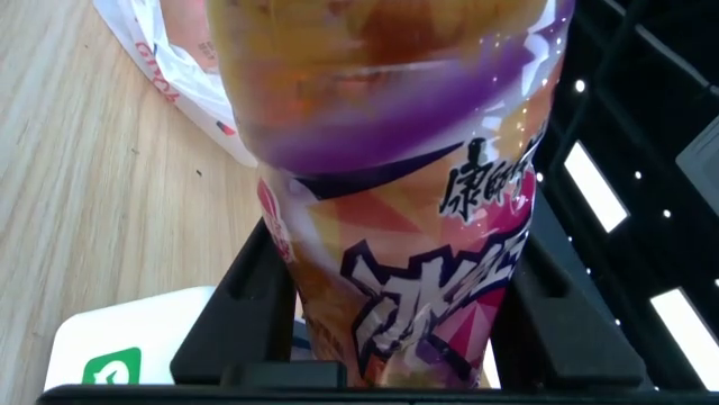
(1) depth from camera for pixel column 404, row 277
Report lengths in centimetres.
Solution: I'd say 7.2 centimetres.
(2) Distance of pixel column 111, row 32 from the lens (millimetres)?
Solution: It's 204 millimetres away.
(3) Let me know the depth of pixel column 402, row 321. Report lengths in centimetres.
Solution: Pixel column 402, row 321 sits about 7.7 centimetres away.
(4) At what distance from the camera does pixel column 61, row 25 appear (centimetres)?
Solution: The depth is 16.8 centimetres.
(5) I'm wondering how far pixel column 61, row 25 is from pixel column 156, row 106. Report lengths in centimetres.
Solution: Roughly 6.3 centimetres in a straight line.
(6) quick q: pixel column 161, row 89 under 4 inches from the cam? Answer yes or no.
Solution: no
